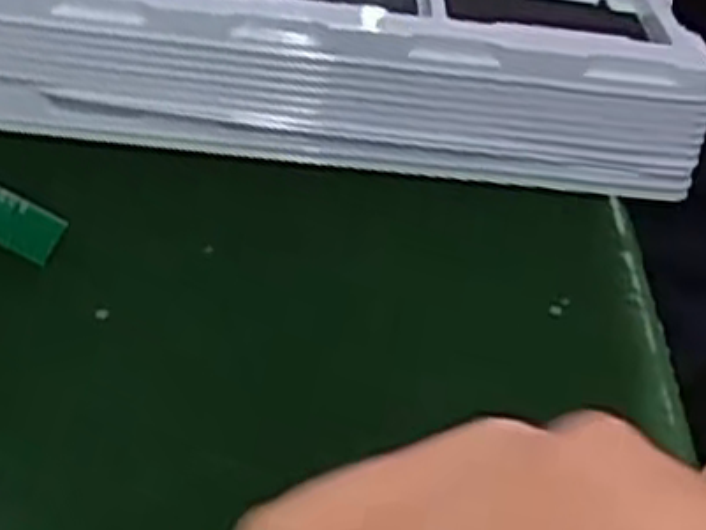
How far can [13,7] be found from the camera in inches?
18.24

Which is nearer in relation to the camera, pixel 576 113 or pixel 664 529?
pixel 664 529

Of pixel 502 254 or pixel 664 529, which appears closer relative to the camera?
pixel 664 529

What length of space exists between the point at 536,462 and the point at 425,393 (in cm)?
24.4

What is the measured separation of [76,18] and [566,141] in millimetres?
191

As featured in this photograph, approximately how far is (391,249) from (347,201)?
42mm

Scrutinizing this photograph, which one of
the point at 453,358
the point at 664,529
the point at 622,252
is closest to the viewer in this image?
the point at 664,529

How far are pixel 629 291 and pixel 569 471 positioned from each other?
0.282m

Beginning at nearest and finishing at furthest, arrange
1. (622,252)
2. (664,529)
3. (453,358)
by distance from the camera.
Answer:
(664,529) → (453,358) → (622,252)

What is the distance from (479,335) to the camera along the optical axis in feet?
1.379

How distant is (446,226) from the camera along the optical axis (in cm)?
47.5

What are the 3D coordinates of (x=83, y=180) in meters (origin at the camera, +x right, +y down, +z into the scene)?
(-0.100, -0.031, 0.462)

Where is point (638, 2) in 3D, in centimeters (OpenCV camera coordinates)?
(11.9, -11.0, 53.1)

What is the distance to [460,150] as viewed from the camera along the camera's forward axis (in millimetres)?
489

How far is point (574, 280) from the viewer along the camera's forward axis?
1.437ft

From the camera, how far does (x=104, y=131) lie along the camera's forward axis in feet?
1.586

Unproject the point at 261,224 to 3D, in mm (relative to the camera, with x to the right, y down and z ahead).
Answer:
(-34, -15, 462)

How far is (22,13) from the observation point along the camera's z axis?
0.463 metres

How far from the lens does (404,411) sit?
1.341 ft

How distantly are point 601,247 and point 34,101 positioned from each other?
0.720 feet

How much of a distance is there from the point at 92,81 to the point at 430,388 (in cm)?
17.6

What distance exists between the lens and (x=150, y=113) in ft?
1.575
